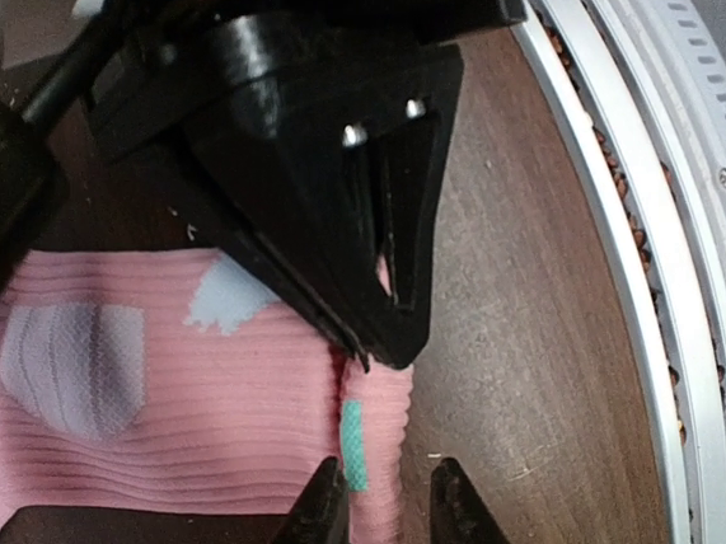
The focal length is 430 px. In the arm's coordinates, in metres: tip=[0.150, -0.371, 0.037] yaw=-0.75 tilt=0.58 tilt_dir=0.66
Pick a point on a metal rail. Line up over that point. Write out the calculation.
Metal rail: pixel (680, 256)
Where the gripper would land: (383, 454)
Error right in the image ≈ 0.125 m
Error up in the image ≈ 0.061 m
Image right, in the arm's axes = (cos(yaw), sin(yaw)) = (cos(-0.75), sin(-0.75)) = (0.732, -0.682)
Image up, in the arm's axes = (-sin(yaw), cos(yaw)) = (0.682, 0.732)
Move = error right * image right + error up * image up = 0.125 * (0.732, -0.682) + 0.061 * (0.682, 0.732) = (0.133, -0.041) m
Target = tip + move = (0.150, -0.371) + (0.133, -0.041) = (0.283, -0.412) m
Length of the move = sqrt(0.133^2 + (-0.041)^2) = 0.139 m
Already lined up (within 0.02 m)? 0.139 >= 0.02, so no
